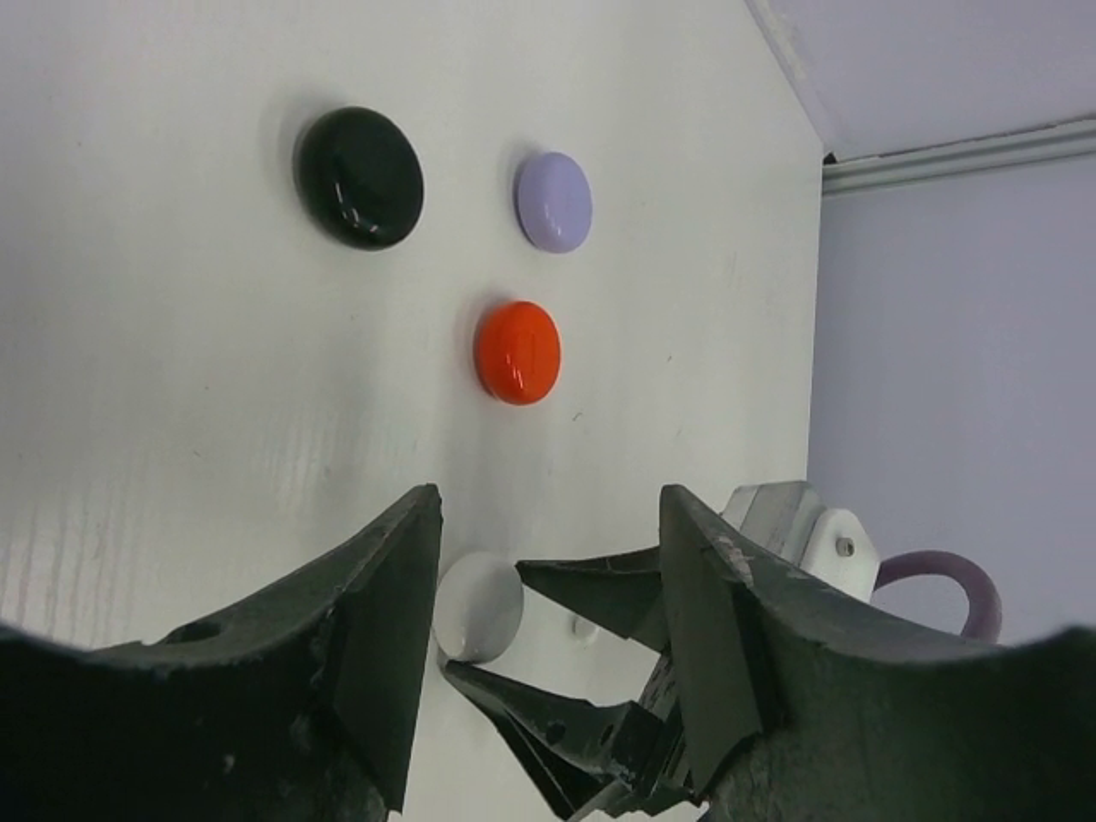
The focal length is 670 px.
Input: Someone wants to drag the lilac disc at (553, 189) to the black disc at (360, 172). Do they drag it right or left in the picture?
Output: left
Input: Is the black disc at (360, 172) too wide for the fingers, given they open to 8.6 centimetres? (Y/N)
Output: N
